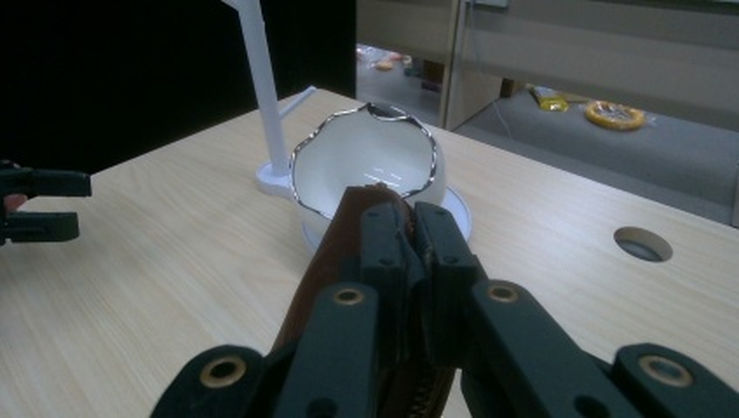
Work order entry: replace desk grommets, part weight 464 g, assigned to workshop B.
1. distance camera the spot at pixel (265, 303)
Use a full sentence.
The spot at pixel (265, 303) lies at roughly 31.2 centimeters from the camera.
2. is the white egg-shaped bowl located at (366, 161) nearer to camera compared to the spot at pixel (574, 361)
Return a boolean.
false
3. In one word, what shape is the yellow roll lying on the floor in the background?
Ring
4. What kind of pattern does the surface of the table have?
Light wood grain
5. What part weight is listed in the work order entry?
464 g
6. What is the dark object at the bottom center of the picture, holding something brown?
It is a black gripper with two jaws.
